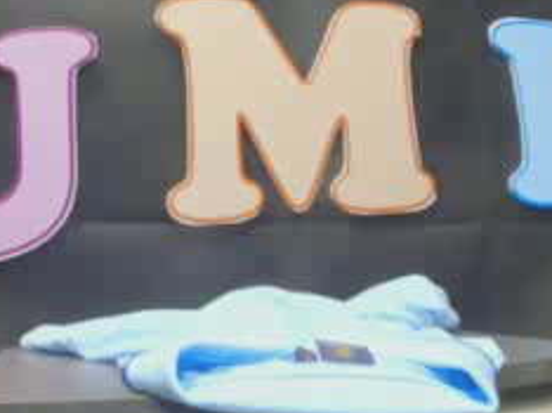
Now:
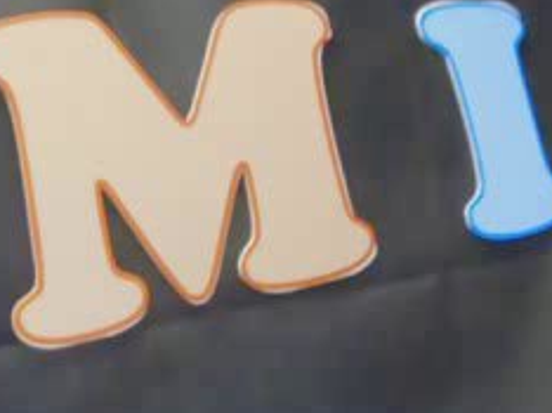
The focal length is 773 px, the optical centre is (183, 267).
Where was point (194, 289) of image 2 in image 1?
[297, 200]
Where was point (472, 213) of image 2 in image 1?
[516, 182]
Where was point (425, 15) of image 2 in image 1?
[498, 27]
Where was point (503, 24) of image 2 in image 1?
out of view
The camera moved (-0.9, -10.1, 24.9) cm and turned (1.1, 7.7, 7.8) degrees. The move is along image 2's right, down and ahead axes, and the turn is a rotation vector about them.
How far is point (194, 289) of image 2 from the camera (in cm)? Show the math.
Match in image 1: (297, 200)
Lens distortion: too large to triangulate
Depth by eye ≈ 65.0 cm
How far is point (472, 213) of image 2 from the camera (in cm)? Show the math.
Match in image 1: (516, 182)
Lens distortion: too large to triangulate
Depth by eye ≈ 73.5 cm
